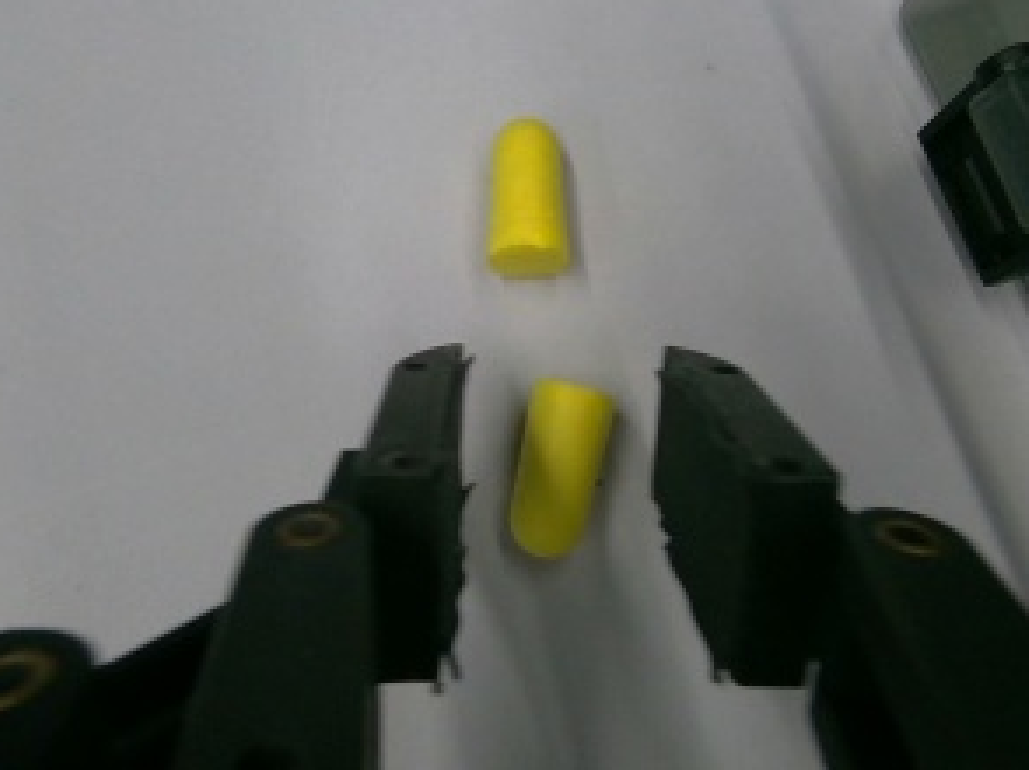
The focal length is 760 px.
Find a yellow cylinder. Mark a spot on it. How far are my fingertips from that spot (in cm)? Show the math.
Where the fingertips would meet: pixel (545, 394), depth ≈ 11.2 cm
Yellow cylinder: pixel (572, 411), depth ≈ 10.7 cm
Ahead = object depth − fingertip depth = 10.7 − 11.2 = -0.5 cm
Right of the fingertips ≈ 0.3 cm
Down from the fingertips ≈ 0.2 cm
Total distance = √(ahead² + right² + down²) = √((-0.5)² + 0.3² + 0.2²) = 0.6 cm
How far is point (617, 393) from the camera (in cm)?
11.9
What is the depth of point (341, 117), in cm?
13.0
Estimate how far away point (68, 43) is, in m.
0.135
